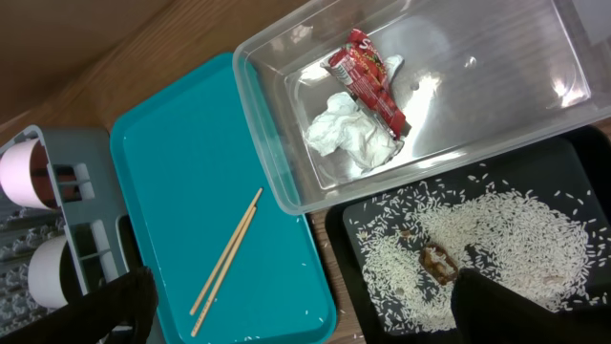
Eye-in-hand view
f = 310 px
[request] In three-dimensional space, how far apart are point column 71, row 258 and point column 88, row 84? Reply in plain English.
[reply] The real-world distance between point column 71, row 258 and point column 88, row 84 is approximately 31.6 cm.
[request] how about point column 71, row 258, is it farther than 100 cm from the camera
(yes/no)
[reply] no
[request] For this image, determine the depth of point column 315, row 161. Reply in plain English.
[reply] From the viewpoint of this photo, point column 315, row 161 is 39.5 cm away.
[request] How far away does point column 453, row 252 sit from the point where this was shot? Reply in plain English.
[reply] Looking through the camera, point column 453, row 252 is about 34.0 cm away.
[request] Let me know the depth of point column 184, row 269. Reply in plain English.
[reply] Seen from the camera, point column 184, row 269 lies at a depth of 49.1 cm.
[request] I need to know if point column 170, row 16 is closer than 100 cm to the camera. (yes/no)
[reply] yes
